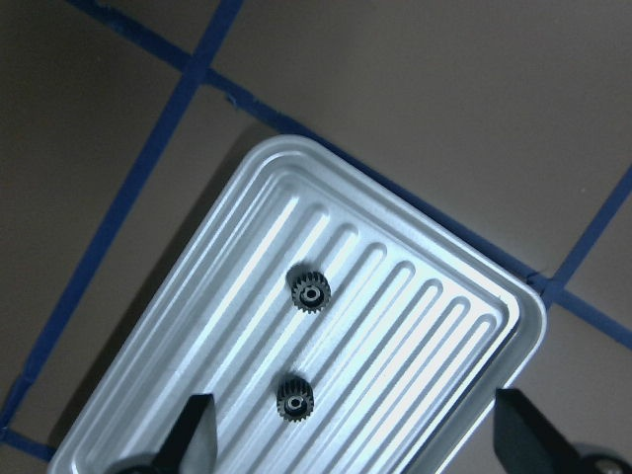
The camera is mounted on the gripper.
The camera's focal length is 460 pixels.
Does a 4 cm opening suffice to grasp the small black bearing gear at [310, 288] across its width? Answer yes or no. yes
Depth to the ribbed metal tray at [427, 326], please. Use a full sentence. Seen from the camera, the ribbed metal tray at [427, 326] lies at a depth of 26 cm.
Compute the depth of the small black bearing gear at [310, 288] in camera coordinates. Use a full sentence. The estimated depth of the small black bearing gear at [310, 288] from the camera is 25 cm.
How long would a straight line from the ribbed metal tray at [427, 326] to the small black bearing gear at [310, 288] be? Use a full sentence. A straight line from the ribbed metal tray at [427, 326] to the small black bearing gear at [310, 288] would be 7 cm long.
